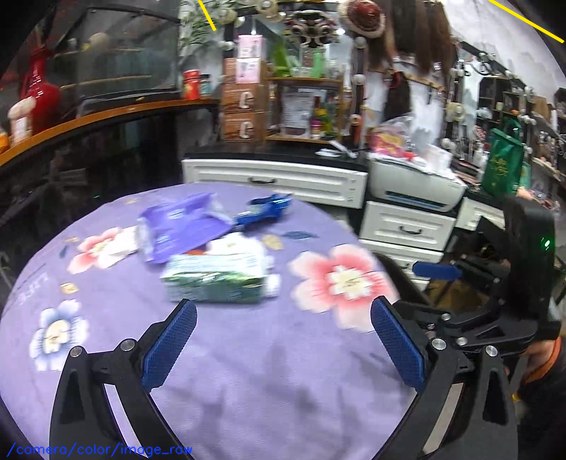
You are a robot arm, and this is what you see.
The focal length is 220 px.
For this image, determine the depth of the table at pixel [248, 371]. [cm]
Roughly 17.4 centimeters

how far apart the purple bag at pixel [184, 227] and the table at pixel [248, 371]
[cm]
Roughly 25.1 centimeters

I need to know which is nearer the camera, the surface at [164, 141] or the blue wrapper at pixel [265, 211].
The blue wrapper at pixel [265, 211]

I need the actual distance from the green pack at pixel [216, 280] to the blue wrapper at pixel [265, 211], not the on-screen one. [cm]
Roughly 17.4 centimeters

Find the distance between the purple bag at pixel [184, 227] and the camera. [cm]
Roughly 33.3 centimeters

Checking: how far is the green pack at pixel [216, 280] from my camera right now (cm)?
Roughly 22.0 centimeters

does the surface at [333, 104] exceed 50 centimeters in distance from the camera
Yep

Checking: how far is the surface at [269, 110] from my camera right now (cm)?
Roughly 98.1 centimeters

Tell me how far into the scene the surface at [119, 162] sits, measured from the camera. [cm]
Roughly 113.2 centimeters

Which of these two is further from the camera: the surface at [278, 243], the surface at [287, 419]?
The surface at [278, 243]

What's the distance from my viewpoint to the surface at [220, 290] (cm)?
Roughly 22.6 centimeters

